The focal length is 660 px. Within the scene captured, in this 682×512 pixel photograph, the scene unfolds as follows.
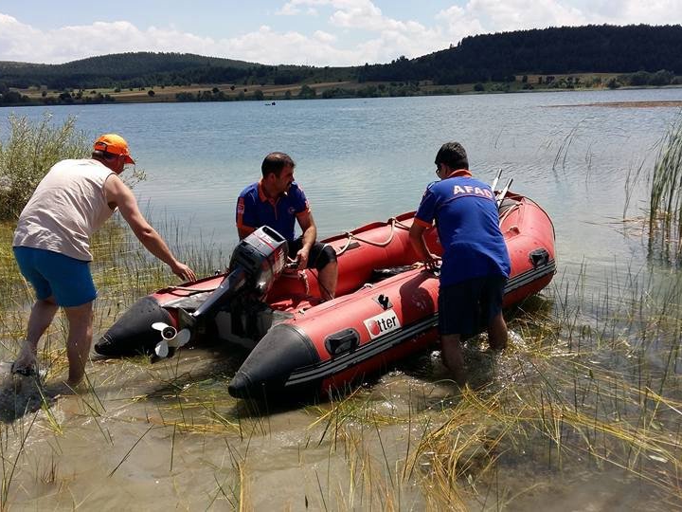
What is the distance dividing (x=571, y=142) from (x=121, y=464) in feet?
56.8

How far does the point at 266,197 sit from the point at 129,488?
251 centimetres

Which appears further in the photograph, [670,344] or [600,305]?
[600,305]

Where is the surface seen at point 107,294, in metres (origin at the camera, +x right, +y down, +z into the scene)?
(-2.26, 0.37, 6.39)

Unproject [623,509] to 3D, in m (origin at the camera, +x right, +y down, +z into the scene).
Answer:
(1.26, 1.13, 2.96)

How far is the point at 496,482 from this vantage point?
3147 mm

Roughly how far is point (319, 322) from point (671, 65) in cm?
7987

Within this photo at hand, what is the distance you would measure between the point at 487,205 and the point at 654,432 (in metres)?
1.70

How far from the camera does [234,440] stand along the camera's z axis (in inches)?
139

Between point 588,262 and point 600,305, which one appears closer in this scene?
point 600,305

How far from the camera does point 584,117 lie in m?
27.3

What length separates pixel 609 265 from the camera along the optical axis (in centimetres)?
736

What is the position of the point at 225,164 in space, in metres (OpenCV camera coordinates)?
(-3.13, -2.49, 17.97)

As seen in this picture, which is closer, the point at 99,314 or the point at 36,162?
the point at 99,314

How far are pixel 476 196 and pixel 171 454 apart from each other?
2.50 m

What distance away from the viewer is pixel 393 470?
127 inches

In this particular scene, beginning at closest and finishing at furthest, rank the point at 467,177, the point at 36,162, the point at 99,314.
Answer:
the point at 467,177 → the point at 99,314 → the point at 36,162

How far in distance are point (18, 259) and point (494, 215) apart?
2972 millimetres

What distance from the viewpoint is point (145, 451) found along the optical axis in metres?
3.42

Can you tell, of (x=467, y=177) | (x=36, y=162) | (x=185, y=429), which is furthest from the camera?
(x=36, y=162)

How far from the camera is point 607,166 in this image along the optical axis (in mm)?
14307

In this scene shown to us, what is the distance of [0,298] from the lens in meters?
5.86

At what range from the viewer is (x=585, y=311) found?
19.1 ft
